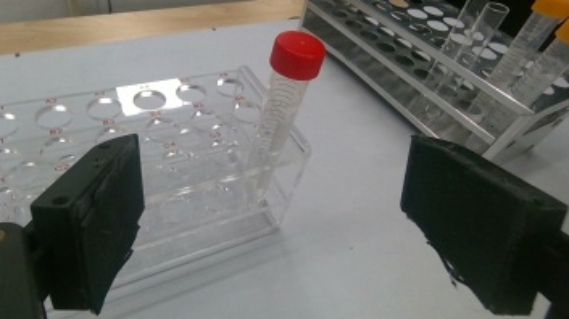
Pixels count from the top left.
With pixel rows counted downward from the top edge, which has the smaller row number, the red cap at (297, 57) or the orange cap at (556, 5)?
the orange cap

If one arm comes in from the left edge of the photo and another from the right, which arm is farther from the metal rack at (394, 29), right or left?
left

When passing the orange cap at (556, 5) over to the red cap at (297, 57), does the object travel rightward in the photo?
no

